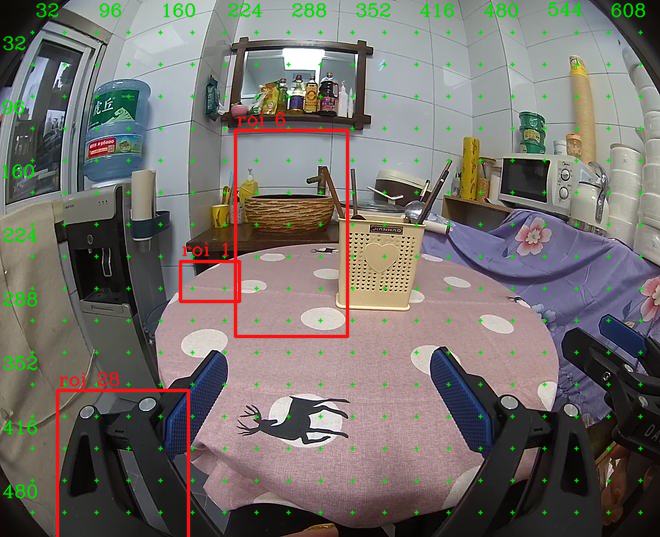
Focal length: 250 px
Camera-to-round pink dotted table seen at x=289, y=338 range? 34.8 centimeters
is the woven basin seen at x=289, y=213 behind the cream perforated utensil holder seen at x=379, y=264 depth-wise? yes
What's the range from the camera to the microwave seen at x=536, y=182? 74.7 centimeters
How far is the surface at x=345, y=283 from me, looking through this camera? 42.4 centimeters
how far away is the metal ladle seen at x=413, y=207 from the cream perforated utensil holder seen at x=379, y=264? 12.4 centimeters
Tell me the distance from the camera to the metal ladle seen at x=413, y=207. 42.2 centimeters
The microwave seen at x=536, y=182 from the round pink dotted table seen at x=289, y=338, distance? 112.7 centimeters
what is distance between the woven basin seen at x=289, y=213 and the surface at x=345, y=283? 55.5 centimeters
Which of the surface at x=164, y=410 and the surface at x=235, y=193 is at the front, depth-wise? the surface at x=164, y=410
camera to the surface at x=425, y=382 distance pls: 26.8 centimeters
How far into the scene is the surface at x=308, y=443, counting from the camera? 19.1 centimeters
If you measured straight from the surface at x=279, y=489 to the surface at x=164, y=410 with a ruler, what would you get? 15.6 centimeters
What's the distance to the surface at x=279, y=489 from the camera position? 15.1 centimeters
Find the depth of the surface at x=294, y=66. 102.5 centimeters
